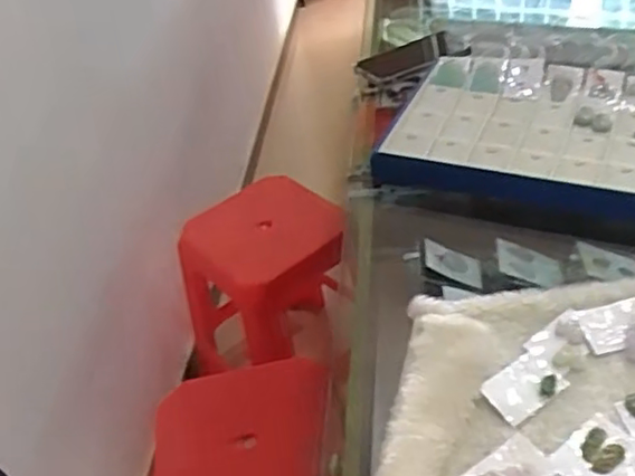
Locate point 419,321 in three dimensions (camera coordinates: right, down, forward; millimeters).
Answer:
(88, 71, 613)

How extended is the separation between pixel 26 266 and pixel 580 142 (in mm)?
1022

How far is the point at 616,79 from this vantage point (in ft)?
2.813

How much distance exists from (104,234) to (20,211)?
6.48 inches

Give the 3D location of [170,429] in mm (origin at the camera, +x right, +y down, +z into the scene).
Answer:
(-225, 296, 1136)

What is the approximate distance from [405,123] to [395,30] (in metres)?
0.451

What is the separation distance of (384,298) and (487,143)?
0.220m

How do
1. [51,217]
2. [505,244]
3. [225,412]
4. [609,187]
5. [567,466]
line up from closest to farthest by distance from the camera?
[567,466]
[609,187]
[505,244]
[225,412]
[51,217]

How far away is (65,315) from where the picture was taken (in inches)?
55.45

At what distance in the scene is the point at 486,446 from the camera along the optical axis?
54.5 centimetres

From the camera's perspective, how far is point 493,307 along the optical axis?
64.3cm

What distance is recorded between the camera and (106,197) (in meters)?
1.451

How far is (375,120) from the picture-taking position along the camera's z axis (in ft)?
3.488

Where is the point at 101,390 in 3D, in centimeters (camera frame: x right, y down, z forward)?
(-41.6, 29.5, 143.1)

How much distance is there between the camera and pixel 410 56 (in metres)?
1.064

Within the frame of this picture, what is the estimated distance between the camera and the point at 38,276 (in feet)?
4.526

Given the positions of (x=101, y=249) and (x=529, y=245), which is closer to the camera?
(x=529, y=245)

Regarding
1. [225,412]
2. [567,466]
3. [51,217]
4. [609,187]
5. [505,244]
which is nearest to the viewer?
[567,466]

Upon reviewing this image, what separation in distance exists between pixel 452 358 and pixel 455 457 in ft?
0.264

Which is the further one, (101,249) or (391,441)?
(101,249)

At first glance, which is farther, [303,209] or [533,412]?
[303,209]

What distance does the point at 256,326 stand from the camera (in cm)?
176.7

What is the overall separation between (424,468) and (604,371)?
183mm
